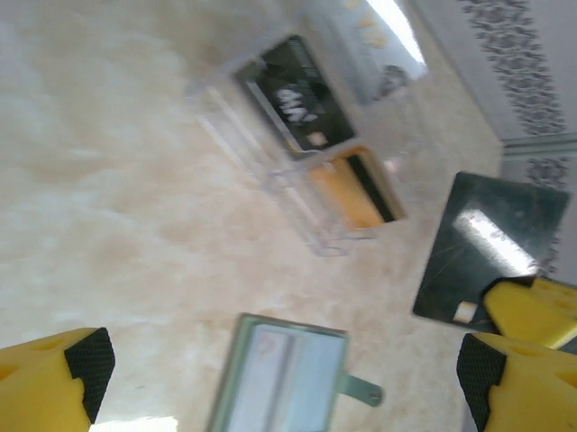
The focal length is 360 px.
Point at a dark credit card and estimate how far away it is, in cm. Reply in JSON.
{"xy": [289, 90], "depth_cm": 24.8}
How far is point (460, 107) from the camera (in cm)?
59.2
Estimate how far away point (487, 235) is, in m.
0.181
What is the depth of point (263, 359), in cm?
30.5
